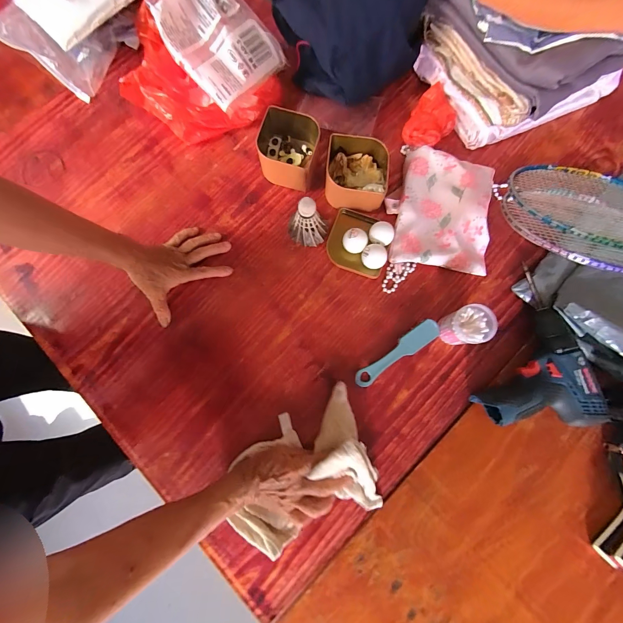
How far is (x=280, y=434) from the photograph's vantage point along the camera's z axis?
44.1 centimetres

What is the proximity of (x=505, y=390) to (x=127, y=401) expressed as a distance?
0.568m

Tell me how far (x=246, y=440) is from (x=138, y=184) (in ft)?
1.571

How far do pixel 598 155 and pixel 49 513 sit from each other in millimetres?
1094

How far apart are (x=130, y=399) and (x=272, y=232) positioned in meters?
0.352

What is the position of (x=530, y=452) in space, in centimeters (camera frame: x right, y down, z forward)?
(32.2, 20.7, 43.0)

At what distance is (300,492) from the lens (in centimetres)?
39.0

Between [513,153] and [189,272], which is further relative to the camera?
[513,153]

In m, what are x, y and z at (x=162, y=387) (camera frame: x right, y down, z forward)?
(-0.235, 0.120, 0.462)

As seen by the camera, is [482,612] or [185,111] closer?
[482,612]

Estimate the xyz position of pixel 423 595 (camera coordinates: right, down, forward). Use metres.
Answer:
(0.152, 0.384, 0.395)

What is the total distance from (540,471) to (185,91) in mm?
842

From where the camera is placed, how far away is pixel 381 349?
45.7 centimetres

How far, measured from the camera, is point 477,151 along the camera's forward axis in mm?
530

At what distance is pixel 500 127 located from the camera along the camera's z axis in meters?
0.481

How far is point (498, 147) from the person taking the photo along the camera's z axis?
53.8 centimetres

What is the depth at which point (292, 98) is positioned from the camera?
0.551m

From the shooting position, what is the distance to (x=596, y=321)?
1.364ft

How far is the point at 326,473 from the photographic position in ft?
1.280

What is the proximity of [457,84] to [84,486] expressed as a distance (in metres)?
0.918

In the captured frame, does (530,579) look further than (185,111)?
No
